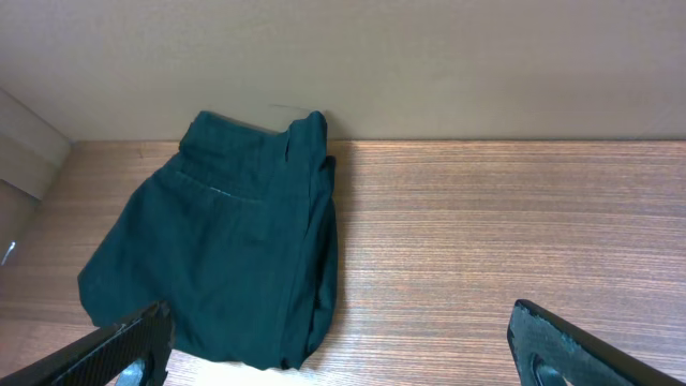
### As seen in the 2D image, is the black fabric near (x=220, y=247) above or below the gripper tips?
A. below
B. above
B

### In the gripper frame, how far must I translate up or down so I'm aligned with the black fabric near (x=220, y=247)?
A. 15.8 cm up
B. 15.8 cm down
B

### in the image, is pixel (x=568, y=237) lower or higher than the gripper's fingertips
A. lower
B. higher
B

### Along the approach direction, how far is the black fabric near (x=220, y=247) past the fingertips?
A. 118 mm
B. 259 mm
B

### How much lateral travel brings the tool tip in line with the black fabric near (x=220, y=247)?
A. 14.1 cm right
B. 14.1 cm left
B

